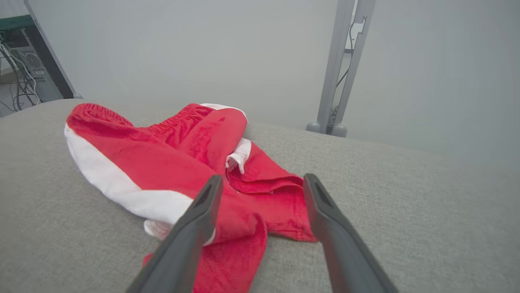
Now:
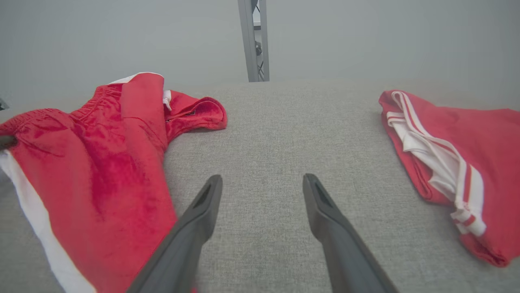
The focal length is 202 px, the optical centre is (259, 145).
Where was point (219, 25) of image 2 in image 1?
[301, 50]
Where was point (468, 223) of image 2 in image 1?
out of view
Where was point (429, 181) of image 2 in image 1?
out of view
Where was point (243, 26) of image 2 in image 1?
[329, 56]
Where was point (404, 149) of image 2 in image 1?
out of view
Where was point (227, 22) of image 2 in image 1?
[311, 49]
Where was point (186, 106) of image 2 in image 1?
[264, 176]
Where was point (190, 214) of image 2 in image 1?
on the gripper
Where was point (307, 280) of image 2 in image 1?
out of view
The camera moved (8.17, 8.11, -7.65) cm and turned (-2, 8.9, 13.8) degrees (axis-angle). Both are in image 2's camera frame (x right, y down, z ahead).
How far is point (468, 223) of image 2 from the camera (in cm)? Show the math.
Same point in image 1: out of view, so can't triangulate
Estimated depth ~ 12.4 cm
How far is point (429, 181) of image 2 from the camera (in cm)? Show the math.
Same point in image 1: out of view, so can't triangulate
Estimated depth ~ 15.7 cm
